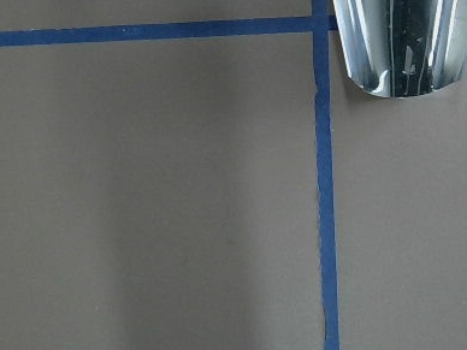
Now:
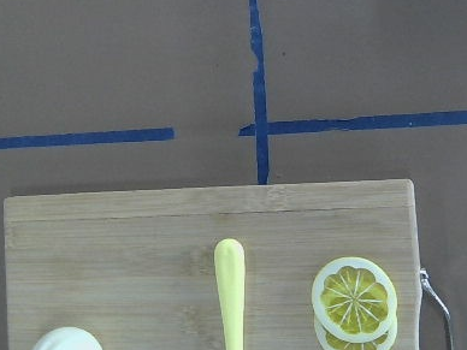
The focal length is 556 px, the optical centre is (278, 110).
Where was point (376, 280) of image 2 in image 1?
out of view
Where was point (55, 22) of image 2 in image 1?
out of view
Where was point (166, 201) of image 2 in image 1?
out of view
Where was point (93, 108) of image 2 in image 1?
out of view
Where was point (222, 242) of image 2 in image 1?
out of view
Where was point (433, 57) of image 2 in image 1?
out of view
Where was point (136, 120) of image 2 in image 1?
out of view
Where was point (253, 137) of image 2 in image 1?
out of view
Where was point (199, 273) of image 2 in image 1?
out of view
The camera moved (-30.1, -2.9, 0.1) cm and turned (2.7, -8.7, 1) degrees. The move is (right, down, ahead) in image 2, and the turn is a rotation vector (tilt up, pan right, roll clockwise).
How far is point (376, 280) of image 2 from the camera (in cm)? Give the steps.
Same point in image 1: out of view, so can't triangulate
Depth by eye ≈ 38.6 cm
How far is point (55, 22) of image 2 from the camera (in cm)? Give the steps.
Same point in image 1: out of view, so can't triangulate
Depth by eye ≈ 47.4 cm
